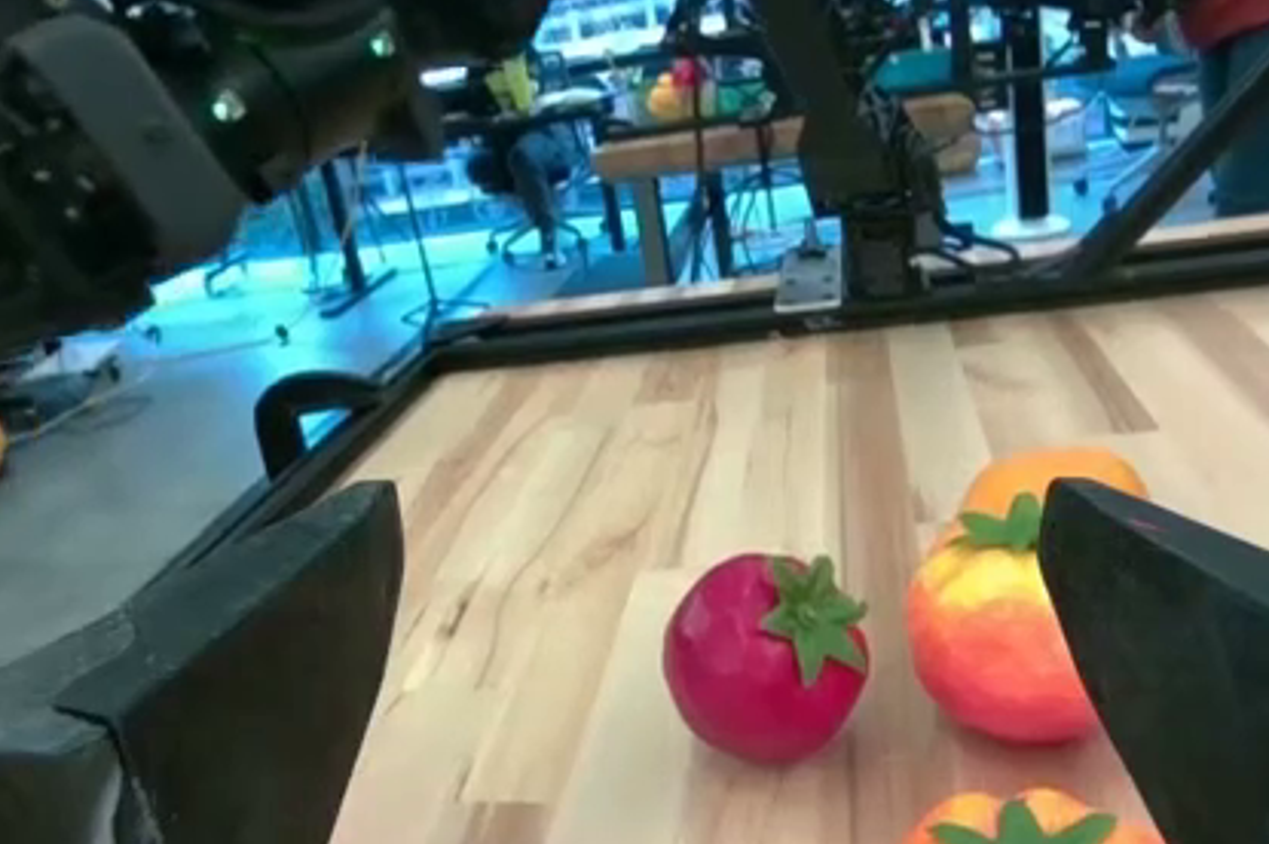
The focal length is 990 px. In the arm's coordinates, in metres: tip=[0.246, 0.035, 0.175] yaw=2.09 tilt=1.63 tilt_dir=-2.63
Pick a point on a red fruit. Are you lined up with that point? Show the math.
Red fruit: pixel (765, 658)
Going straight down, the gripper lands: below the picture
Gap right in the picture ~ 0.010 m
Gap up in the picture ~ 0.173 m
Picture right, in the arm's axes = (cos(yaw), sin(yaw)) = (cos(2.09), sin(2.09)) = (-0.496, 0.868)
Picture up, in the arm's axes = (-sin(yaw), cos(yaw)) = (-0.868, -0.496)
Move = gap right * picture right + gap up * picture up = 0.010 * (-0.496, 0.868) + 0.173 * (-0.868, -0.496) = (-0.155, -0.077) m
Target = tip + move = (0.246, 0.035) + (-0.155, -0.077) = (0.091, -0.042) m
Distance to move = sqrt((-0.155)**2 + (-0.077)**2) = 0.173 m
Lined up (within 0.02 m)? 0.173 >= 0.02, so no
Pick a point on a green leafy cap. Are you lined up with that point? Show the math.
Green leafy cap: pixel (814, 613)
Going straight down, the gripper lands: below the picture
Gap right in the picture ~ 0.028 m
Gap up in the picture ~ 0.187 m
Picture right, in the arm's axes = (cos(yaw), sin(yaw)) = (cos(2.09), sin(2.09)) = (-0.496, 0.868)
Picture up, in the arm's axes = (-sin(yaw), cos(yaw)) = (-0.868, -0.496)
Move = gap right * picture right + gap up * picture up = 0.028 * (-0.496, 0.868) + 0.187 * (-0.868, -0.496) = (-0.176, -0.068) m
Target = tip + move = (0.246, 0.035) + (-0.176, -0.068) = (0.070, -0.033) m
Distance to move = sqrt((-0.176)**2 + (-0.068)**2) = 0.189 m
Lined up (within 0.02 m)? 0.189 >= 0.02, so no
